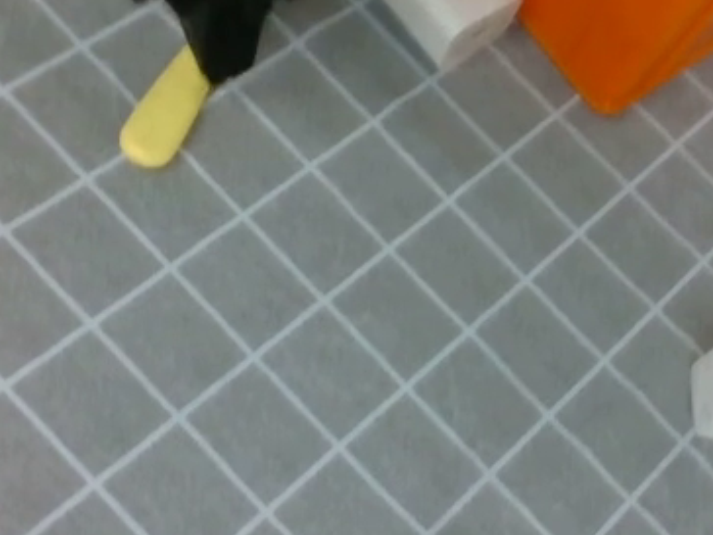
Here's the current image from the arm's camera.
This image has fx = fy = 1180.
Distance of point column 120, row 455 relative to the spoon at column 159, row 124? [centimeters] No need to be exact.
14 cm
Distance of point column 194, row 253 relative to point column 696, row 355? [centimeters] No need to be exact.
22 cm
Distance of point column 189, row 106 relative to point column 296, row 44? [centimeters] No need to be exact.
6 cm
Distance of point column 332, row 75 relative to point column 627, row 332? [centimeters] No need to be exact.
17 cm
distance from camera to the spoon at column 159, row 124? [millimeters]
485 mm
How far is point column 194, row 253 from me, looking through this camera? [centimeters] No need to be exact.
47 cm
